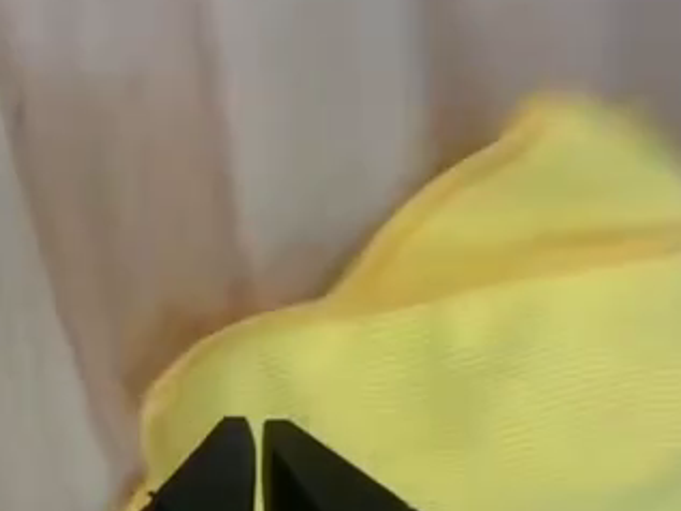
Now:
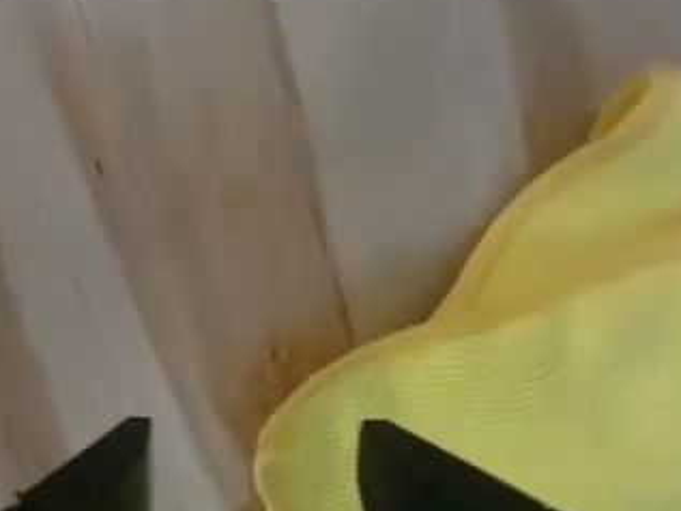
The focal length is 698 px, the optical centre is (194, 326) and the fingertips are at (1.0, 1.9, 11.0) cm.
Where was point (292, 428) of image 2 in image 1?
[183, 386]
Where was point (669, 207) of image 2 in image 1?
[538, 228]
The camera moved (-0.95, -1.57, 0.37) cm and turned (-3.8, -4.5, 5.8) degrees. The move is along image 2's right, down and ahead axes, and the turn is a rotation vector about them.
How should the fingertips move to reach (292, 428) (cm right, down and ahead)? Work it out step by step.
Match in image 1: (183, 386)
Lens distortion: small
Without the rotation = (183, 386) rotated by (3.8, 4.5, -5.8) degrees = (242, 338)
Disparity in y = 338 − 428 = -90 px
Pixels from centre = 338 − 326 = 12 px
Depth = (focal length × move down − pixels from centre × move ahead) / disparity = (698 × (-1.57) − 12 × 0.37) / (-90) = (-1095.86 − 4.44) / (-90) = -1100.3 / (-90) = 12.2 cm
Right of the camera = (x − centre x) × depth / focal length = (292 − 194) × 12.2 / 698 = 1.7 cm
Down from the camera = (y − centre y) × depth / focal length = (428 − 326) × 12.2 / 698 = 1.8 cm
From the fingertips = (right, down, depth) − fingertips = (1.7, 1.8, 12.2) − (1.0, 1.9, 11.0) = (0.7, -0.1, 1.2) cm
Between the fingers? maybe
